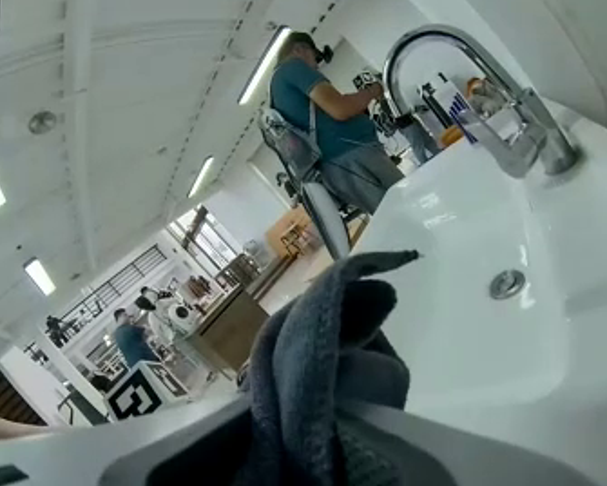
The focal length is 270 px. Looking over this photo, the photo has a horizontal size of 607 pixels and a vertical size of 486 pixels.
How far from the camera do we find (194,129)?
3933 millimetres

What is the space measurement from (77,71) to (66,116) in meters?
0.57

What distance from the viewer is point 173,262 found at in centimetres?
492.8

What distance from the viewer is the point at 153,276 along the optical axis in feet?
15.65

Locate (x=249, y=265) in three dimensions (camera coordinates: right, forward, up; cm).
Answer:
(-103.1, 509.0, -42.9)

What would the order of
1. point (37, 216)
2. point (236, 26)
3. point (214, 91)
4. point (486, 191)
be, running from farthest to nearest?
1. point (214, 91)
2. point (236, 26)
3. point (37, 216)
4. point (486, 191)

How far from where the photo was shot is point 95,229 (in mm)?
3576

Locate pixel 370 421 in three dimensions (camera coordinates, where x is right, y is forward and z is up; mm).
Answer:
(21, 72, -53)

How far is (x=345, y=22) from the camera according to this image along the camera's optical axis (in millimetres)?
3900

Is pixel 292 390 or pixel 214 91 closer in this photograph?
pixel 292 390

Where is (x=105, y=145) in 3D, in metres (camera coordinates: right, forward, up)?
(-2.242, 2.608, 1.158)

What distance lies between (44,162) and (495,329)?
337.5 cm

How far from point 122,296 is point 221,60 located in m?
4.28

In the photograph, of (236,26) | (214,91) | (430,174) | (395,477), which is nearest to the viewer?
(395,477)

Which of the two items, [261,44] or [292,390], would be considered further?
[261,44]

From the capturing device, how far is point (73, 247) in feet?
11.22

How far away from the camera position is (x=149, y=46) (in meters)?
2.06

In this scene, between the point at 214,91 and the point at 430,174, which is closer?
the point at 430,174

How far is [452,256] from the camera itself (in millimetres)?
596

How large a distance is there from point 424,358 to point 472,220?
0.39 metres

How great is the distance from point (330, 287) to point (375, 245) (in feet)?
2.00

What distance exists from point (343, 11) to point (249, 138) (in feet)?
8.99

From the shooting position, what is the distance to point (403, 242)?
689 millimetres
